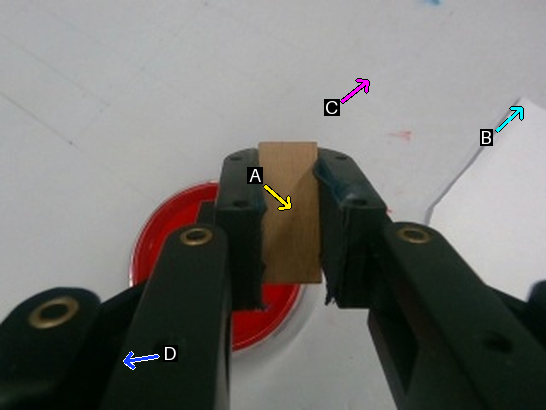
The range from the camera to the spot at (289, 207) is 10.1 cm.
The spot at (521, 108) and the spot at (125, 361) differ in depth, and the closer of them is the spot at (125, 361).
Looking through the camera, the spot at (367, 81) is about 20.7 cm away.
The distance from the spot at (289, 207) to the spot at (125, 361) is 6.0 cm.
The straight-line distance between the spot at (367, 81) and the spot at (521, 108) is 8.1 cm.
